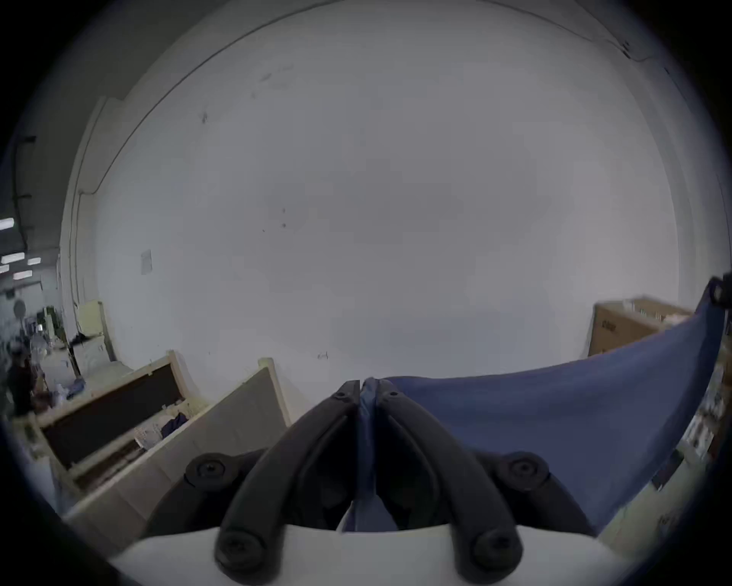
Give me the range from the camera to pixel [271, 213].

81.7cm

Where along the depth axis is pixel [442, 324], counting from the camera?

76.2cm

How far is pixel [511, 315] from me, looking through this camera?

70.8cm

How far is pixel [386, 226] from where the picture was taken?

74.6cm

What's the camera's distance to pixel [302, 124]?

72.5cm

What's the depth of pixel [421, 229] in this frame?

72.5cm

